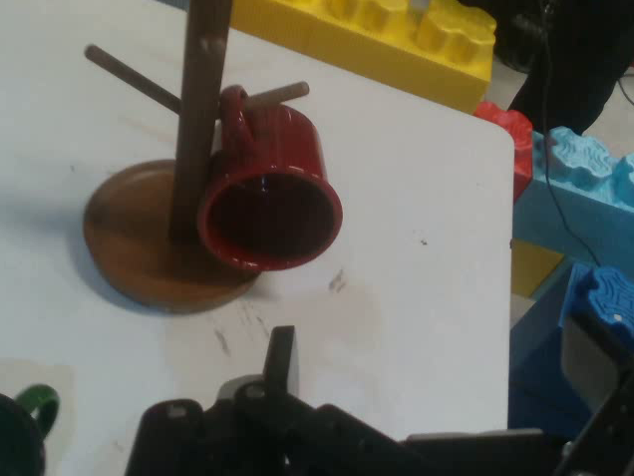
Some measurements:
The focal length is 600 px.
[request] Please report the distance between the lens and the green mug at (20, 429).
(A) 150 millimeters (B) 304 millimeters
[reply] B
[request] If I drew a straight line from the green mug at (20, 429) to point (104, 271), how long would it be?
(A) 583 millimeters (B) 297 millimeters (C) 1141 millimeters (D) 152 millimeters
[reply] D
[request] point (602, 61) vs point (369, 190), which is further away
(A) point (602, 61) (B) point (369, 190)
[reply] A
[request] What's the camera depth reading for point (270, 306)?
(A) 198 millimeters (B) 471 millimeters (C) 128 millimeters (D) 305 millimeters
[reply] B
